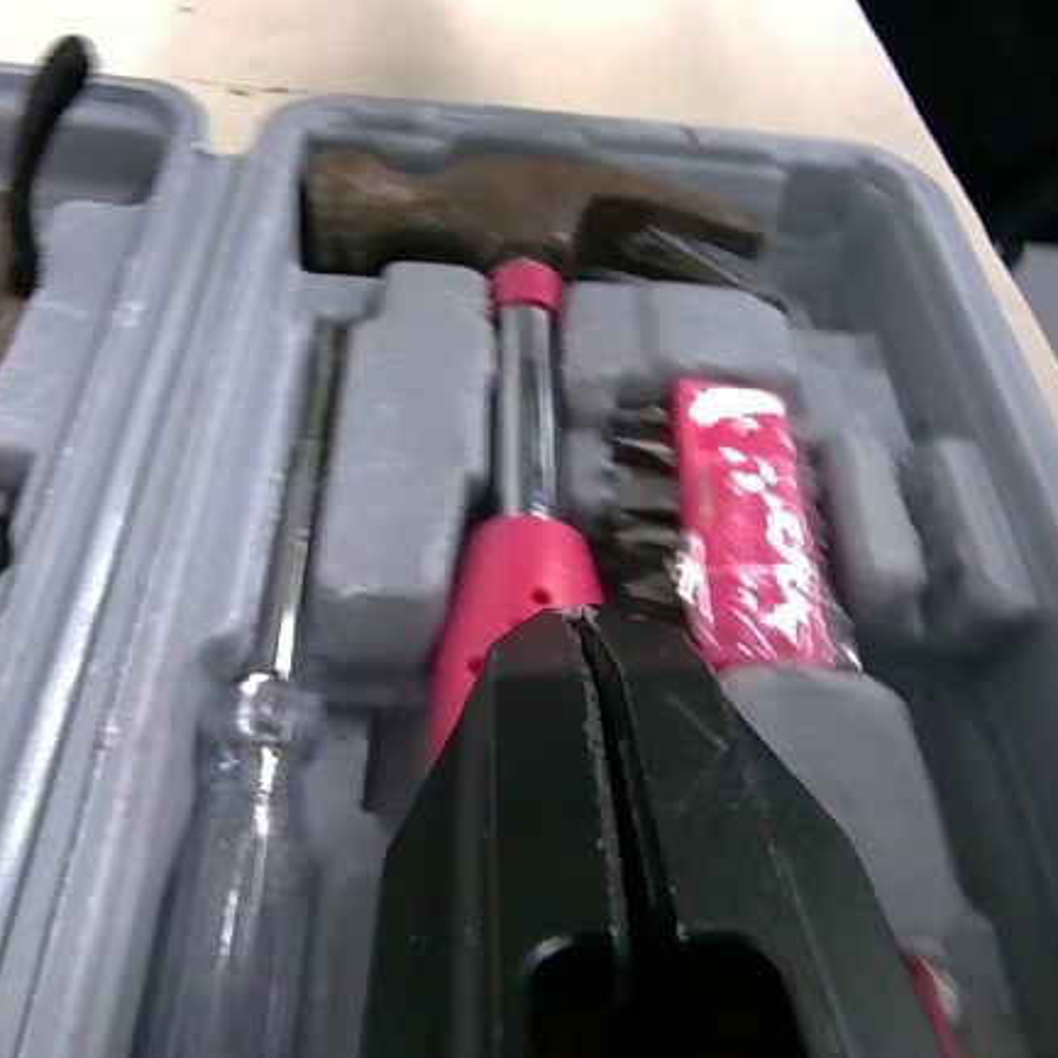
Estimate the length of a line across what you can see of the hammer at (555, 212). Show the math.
Physical span ≈ 7.4 cm
Edge pixels: (306, 212), (741, 212)
Span in the image = 741 − 306 = 435 px
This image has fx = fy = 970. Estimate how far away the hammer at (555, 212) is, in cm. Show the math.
Depth = focal length × physical span / span in the image = 970 × 7.4 / 435 = 16.5 cm
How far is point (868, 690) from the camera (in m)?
0.111
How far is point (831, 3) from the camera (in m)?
0.254
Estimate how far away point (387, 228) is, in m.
0.157
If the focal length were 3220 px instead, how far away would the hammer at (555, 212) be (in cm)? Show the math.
Depth = focal length × physical span / span in the image = 3220 × 7.4 / 435 = 54.8 cm
